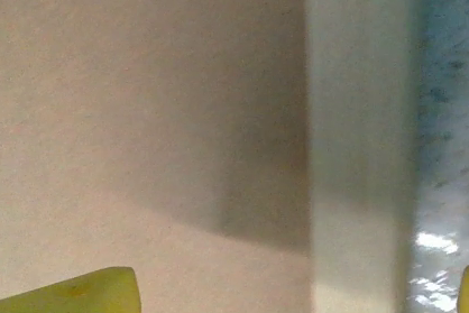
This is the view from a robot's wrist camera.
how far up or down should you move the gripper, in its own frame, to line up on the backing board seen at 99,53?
The gripper's vertical error to the backing board seen at 99,53, expressed in its own frame, is 35 mm up.
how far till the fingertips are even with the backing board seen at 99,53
Depth-wise, along the approach, the backing board seen at 99,53 lies in front of the fingers by 54 mm.
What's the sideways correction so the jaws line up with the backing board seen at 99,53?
In the left-right direction, the backing board seen at 99,53 is displaced from the claw by 57 mm to the left.
